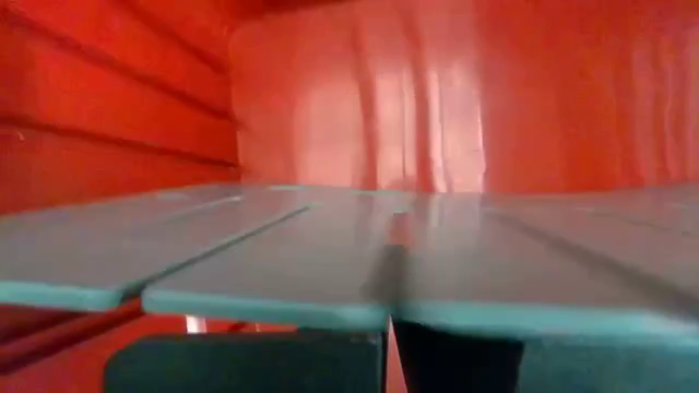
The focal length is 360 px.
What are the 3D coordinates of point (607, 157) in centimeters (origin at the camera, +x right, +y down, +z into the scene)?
(15.5, -2.4, 21.6)

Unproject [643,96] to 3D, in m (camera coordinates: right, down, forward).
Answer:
(0.175, -0.061, 0.213)

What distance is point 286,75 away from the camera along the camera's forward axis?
0.250 m

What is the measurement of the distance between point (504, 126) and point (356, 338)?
22.0 cm

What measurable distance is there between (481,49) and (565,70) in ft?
0.174

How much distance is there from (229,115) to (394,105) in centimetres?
11.8

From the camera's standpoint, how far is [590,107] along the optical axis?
0.217m

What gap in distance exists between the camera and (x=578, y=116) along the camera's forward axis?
0.716 ft

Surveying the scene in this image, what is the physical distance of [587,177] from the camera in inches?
8.56

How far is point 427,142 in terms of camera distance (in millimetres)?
233

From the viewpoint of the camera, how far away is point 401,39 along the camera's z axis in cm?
23.5

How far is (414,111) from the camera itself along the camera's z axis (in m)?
0.234

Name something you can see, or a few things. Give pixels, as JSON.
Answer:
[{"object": "grey slotted sheet", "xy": [327, 251]}]

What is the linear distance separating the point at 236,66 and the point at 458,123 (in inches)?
6.42

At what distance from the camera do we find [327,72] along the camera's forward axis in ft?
0.801
